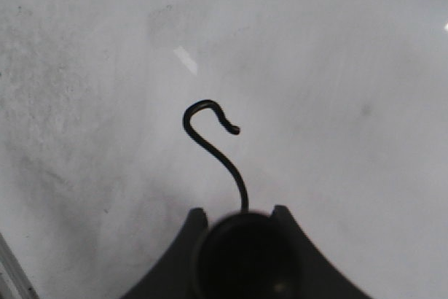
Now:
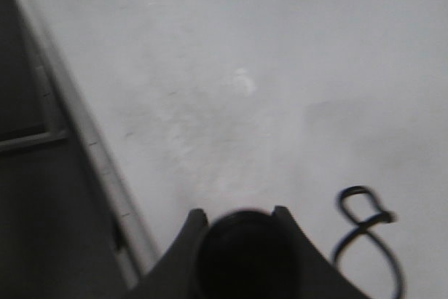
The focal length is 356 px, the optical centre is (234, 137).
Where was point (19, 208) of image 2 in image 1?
out of view
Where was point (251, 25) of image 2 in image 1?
out of view
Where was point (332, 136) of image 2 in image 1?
[178, 43]
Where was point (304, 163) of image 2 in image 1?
[151, 81]
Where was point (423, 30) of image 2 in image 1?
out of view
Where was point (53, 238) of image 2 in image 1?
out of view
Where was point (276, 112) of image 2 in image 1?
[115, 24]
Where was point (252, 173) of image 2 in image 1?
[95, 102]
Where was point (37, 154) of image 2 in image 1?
out of view
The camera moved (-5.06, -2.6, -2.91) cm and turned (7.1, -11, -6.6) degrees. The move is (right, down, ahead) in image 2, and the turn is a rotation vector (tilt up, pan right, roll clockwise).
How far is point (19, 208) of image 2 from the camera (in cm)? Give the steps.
In image 1: out of view, so can't triangulate
Estimated depth: about 115.9 cm
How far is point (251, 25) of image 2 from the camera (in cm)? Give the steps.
In image 1: out of view, so can't triangulate
Estimated depth: about 27.7 cm
